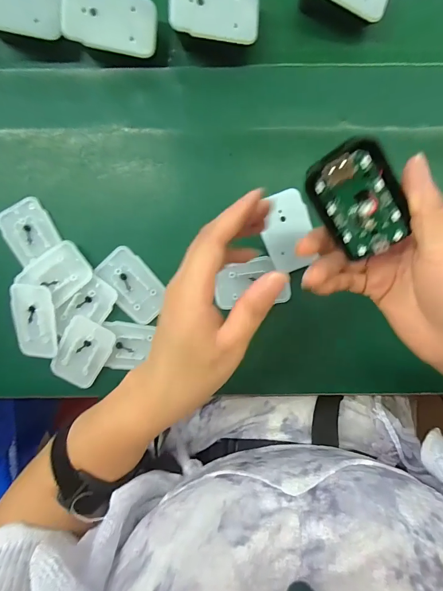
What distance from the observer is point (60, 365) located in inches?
12.73

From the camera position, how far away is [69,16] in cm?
25.4

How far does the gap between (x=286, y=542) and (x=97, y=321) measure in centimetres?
23.1

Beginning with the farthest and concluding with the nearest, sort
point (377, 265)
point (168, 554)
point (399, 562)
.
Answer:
1. point (377, 265)
2. point (168, 554)
3. point (399, 562)

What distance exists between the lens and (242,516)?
183 millimetres

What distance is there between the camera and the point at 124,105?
0.957ft

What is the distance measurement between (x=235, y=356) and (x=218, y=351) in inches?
0.59

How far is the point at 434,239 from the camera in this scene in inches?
6.99

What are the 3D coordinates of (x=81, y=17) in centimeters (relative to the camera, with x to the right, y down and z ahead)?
(-10.4, -20.8, 25.7)

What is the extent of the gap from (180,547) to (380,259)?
21.2 cm

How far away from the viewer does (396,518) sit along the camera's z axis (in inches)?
6.85

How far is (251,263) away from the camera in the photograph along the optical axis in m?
0.301

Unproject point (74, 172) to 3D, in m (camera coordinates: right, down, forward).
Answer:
(-0.129, -0.109, 0.304)

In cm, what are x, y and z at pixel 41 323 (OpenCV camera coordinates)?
(-16.2, 2.5, 31.1)

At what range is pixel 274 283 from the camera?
19.6cm

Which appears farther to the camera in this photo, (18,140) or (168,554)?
(18,140)

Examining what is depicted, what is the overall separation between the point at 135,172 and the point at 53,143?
73 millimetres

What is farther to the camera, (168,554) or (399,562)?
(168,554)

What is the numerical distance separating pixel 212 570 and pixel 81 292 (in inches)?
9.37

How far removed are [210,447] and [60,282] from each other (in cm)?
20.3

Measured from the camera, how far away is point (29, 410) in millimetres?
490

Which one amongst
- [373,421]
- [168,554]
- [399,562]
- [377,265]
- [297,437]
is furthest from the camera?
[373,421]

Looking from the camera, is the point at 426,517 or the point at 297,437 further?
the point at 297,437
